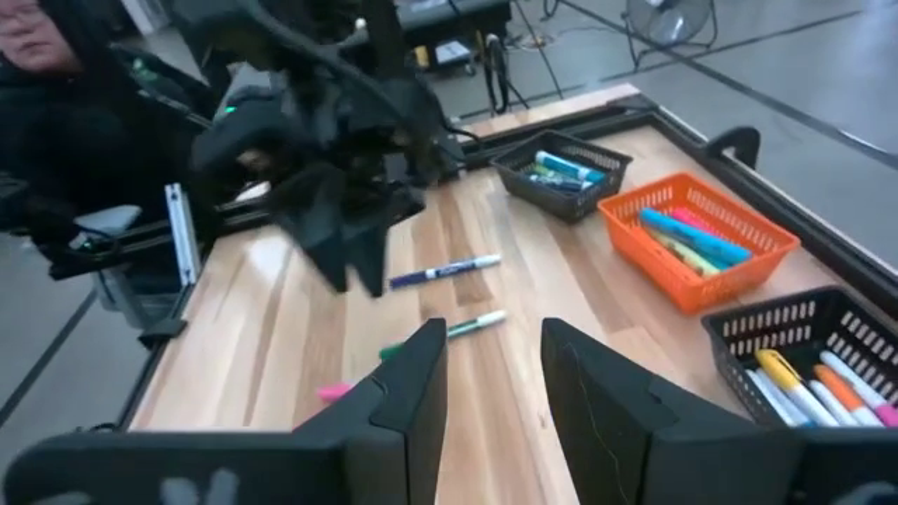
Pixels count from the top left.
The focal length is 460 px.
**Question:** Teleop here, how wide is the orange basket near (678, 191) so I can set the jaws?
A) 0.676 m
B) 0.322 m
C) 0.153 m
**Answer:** C)

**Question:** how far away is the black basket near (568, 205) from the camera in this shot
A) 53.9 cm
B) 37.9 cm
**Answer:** A)

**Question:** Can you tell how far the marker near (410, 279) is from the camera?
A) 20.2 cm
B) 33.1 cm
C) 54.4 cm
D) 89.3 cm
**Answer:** C)

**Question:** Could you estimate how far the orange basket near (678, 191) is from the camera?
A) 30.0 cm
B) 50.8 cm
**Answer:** B)

